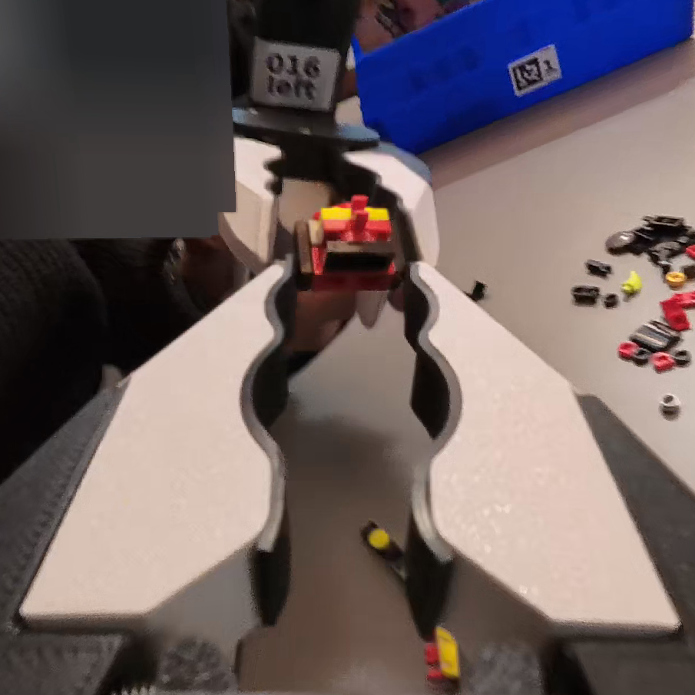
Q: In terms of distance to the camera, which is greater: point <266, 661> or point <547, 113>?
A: Point <547, 113>
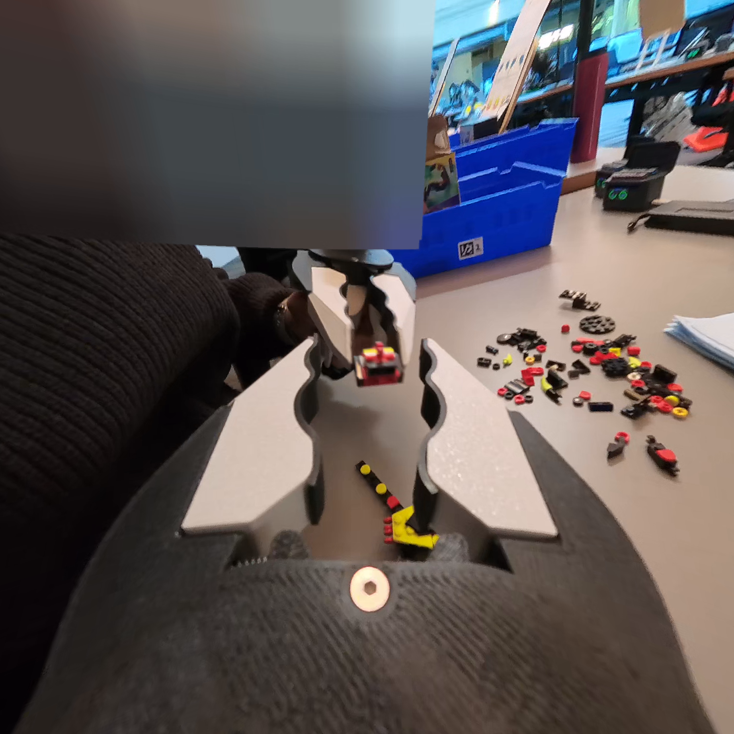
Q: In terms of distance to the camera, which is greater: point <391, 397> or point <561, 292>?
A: Point <561, 292>
